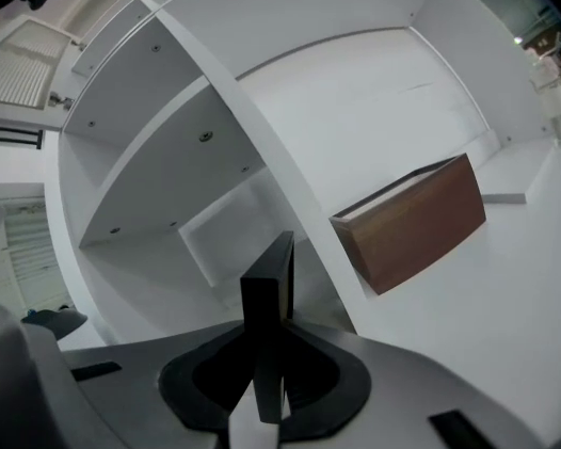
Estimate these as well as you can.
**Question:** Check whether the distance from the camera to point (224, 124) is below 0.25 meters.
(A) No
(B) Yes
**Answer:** B

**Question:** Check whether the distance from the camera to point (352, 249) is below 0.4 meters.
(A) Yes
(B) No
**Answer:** A

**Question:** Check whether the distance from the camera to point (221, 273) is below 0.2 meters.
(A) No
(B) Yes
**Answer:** A

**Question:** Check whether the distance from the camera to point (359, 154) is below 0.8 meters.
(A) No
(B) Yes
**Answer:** B

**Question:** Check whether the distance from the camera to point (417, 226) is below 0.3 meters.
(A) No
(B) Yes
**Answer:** B

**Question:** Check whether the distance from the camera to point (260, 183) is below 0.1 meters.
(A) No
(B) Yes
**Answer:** A

